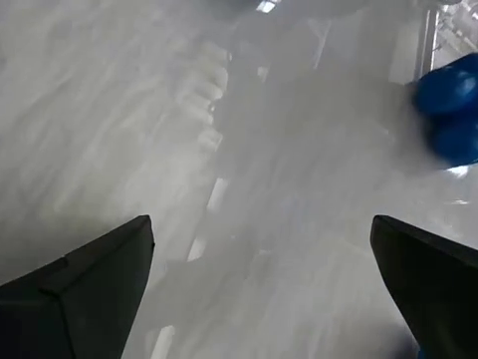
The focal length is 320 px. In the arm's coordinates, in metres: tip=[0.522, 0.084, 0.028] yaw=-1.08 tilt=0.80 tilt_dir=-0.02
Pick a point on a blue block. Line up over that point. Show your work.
Blue block: at (473, 110)
Spot straight below the gripper: (230, 241)
Gap right in the image ~ 0.144 m
Gap up in the image ~ 0.081 m
Image right, in the arm's axes = (cos(yaw), sin(yaw)) = (cos(-1.08), sin(-1.08)) = (0.471, -0.882)
Image up, in the arm's axes = (-sin(yaw), cos(yaw)) = (0.882, 0.471)
Move = gap right * image right + gap up * image up = 0.144 * (0.471, -0.882) + 0.081 * (0.882, 0.471) = (0.139, -0.089) m
Target = tip + move = (0.522, 0.084) + (0.139, -0.089) = (0.661, -0.005) m
Length of the move = sqrt(0.139**2 + (-0.089)**2) = 0.165 m
Already lined up (within 0.02 m)? 0.165 >= 0.02, so no
